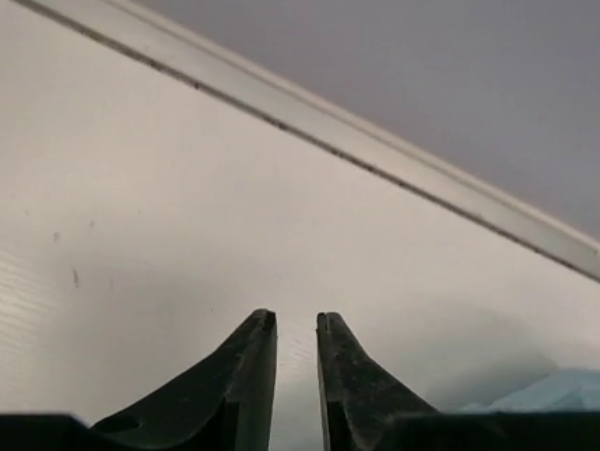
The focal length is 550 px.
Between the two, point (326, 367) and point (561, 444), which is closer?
point (561, 444)

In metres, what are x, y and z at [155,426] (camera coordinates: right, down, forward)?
(-0.019, 0.026, 0.071)

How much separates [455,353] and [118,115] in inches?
11.41

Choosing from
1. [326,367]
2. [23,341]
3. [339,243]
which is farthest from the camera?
[339,243]

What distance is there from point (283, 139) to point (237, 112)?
0.036 m

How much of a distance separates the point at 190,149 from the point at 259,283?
0.097m

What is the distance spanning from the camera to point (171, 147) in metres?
0.355

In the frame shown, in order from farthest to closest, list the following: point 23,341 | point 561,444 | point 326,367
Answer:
1. point 23,341
2. point 326,367
3. point 561,444

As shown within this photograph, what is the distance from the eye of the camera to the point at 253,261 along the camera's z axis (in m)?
0.358

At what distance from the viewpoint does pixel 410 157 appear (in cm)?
42.2

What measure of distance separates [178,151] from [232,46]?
0.258 feet

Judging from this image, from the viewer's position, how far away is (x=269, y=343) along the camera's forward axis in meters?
0.128

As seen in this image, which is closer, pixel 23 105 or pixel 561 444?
pixel 561 444

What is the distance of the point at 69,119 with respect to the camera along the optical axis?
0.338 meters

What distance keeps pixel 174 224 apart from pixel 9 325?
0.108 m

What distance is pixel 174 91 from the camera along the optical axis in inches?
14.26

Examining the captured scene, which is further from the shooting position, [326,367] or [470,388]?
[470,388]

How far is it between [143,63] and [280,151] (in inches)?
4.09

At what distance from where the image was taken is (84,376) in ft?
1.020

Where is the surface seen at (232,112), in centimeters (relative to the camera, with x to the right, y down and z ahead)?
(-4.4, -7.6, 37.3)

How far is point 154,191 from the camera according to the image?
34.6 cm

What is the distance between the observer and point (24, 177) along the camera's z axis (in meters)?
0.323

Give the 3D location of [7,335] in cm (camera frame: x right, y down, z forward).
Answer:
(-16.0, 6.0, 30.3)
